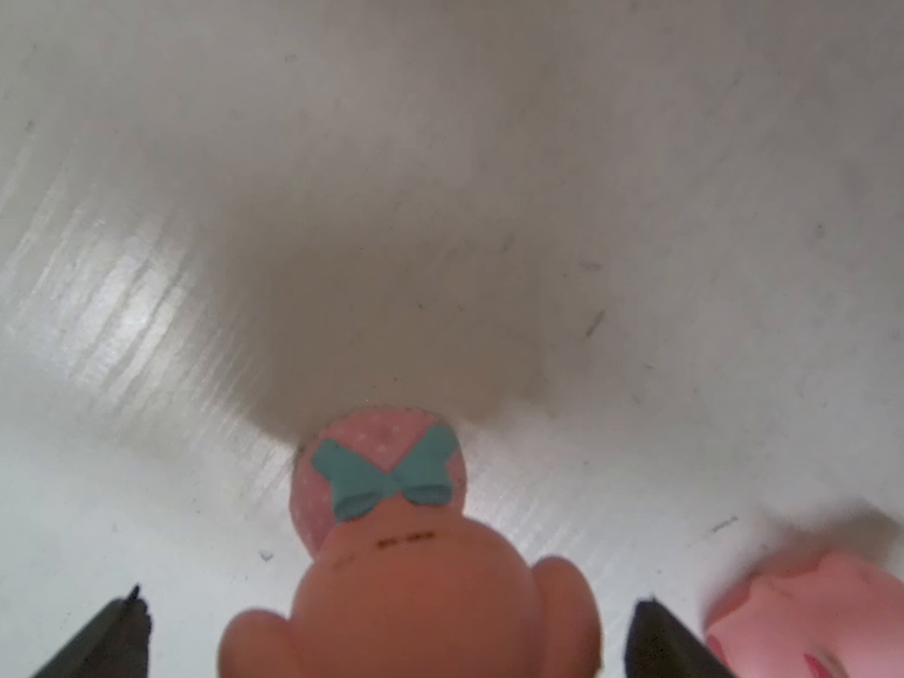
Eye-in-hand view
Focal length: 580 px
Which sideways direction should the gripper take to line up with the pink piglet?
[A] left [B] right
[B] right
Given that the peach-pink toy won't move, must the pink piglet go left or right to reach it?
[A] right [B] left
[B] left
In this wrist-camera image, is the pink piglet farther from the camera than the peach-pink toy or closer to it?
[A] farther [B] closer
[A] farther
